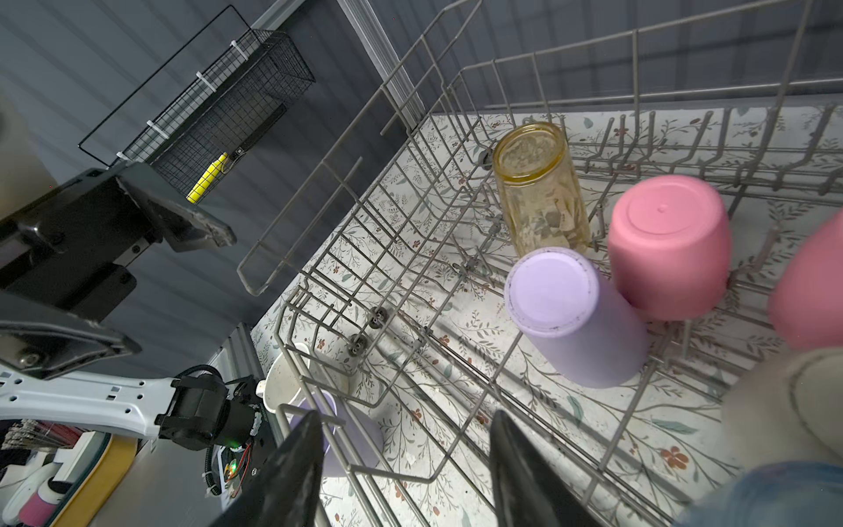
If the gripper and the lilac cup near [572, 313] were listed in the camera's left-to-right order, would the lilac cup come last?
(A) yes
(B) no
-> A
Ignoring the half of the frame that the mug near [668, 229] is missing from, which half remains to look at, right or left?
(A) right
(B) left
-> A
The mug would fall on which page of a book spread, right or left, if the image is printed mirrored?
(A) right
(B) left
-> B
